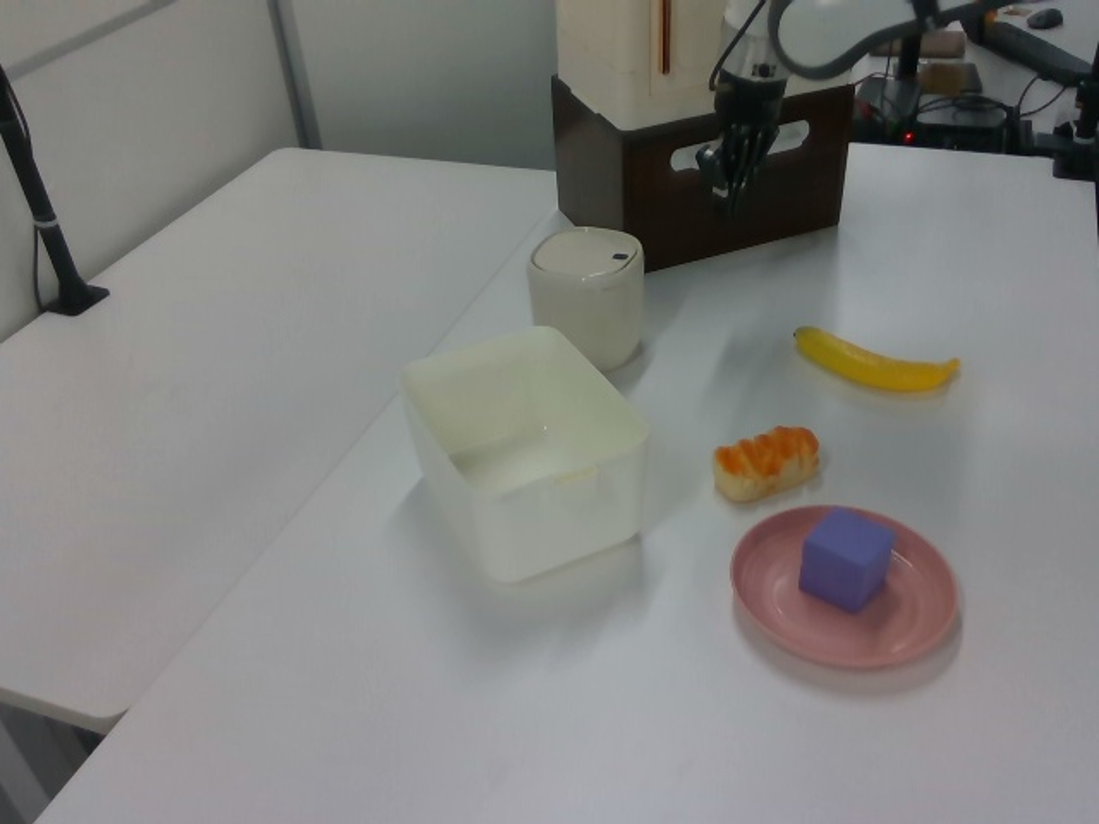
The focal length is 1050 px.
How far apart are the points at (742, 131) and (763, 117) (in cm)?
3.5
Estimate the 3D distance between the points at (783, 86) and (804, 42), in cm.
17.7
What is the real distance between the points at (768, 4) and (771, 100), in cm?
11.2
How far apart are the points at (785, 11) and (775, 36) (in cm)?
2.8
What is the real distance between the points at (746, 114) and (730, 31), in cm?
9.1
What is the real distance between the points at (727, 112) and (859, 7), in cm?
24.0
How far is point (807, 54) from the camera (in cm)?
98.1
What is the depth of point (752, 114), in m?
1.157
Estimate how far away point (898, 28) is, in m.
0.941
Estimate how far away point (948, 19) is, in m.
0.922
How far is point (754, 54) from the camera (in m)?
1.104
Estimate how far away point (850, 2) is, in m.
0.945
